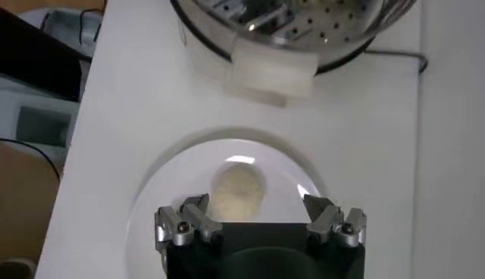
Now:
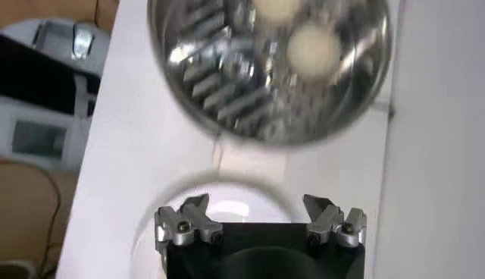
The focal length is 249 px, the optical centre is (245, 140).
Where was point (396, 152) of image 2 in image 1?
[436, 105]
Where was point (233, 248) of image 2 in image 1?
on the gripper
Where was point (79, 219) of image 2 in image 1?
[69, 182]
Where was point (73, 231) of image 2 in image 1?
[63, 196]
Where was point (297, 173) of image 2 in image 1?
[320, 131]
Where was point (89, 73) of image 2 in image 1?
hidden
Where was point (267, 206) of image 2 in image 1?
[287, 165]
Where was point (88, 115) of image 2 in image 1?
hidden
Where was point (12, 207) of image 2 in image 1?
[17, 201]
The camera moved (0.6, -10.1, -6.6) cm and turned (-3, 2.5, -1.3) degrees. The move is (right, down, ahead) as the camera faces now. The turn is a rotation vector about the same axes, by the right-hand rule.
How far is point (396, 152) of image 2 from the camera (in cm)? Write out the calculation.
Same point in image 1: (436, 105)
Lens distortion: small
With the camera's turn undone = (436, 105) rotated by (3, -2.5, 1.3) degrees = (422, 97)
Parallax in y = 97 - 152 = -55 px
Pixels from centre = 97 - 140 = -43 px
Depth = (focal length * move down - pixels from centre * move ahead) / parallax = (249 * (-10.1) - (-43) * (-6.6)) / (-55) = (-2514.9 - 283.8) / (-55) = -2798.7 / (-55) = 50.9 cm
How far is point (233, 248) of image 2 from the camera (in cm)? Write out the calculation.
Same point in image 1: it moves with the camera, so can't triangulate
Estimated depth: about 14.1 cm
